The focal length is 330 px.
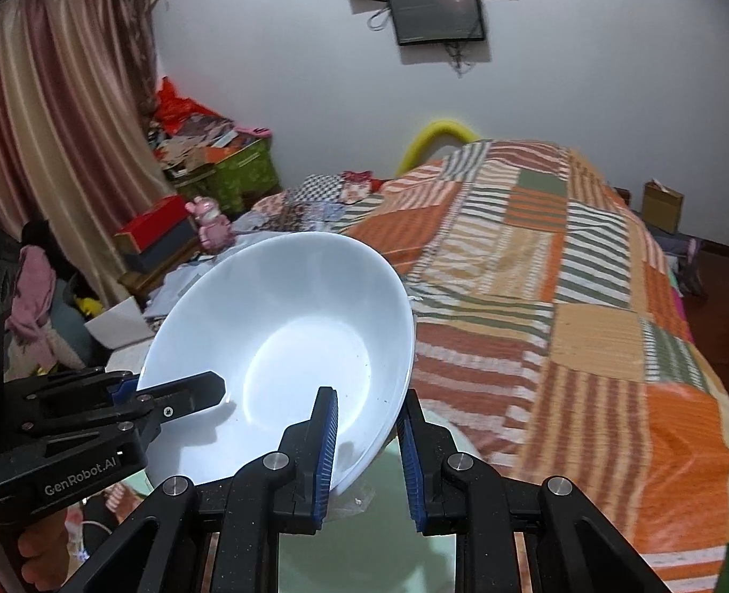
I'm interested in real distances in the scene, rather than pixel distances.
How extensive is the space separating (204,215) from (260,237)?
0.778 feet

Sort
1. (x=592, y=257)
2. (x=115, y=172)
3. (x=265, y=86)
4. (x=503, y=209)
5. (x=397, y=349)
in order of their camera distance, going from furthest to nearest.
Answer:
(x=265, y=86) → (x=115, y=172) → (x=503, y=209) → (x=592, y=257) → (x=397, y=349)

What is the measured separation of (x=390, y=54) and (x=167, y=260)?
4.374 ft

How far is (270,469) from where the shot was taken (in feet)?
0.230

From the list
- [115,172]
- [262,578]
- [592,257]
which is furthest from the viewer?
[115,172]

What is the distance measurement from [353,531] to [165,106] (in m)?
2.324

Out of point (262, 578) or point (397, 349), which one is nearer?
point (262, 578)

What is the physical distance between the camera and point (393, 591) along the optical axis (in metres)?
0.153

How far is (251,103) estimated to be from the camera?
1.623 m

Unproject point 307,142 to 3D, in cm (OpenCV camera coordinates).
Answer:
(-32.1, -87.8, 171.4)

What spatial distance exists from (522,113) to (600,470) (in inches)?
61.08

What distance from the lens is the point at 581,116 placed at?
1.120 meters

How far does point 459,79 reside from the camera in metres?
1.245

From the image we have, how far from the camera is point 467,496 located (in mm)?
63

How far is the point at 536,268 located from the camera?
17.46 inches

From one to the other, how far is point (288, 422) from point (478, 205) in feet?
1.758

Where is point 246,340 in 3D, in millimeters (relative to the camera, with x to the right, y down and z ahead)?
(-70, 25, 185)

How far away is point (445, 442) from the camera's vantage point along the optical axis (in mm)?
85

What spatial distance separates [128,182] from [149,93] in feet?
2.234

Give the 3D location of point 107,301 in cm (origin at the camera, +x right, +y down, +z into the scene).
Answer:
(-132.0, 0.0, 132.2)

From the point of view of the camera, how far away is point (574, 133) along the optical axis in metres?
1.191

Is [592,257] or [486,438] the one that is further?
[592,257]
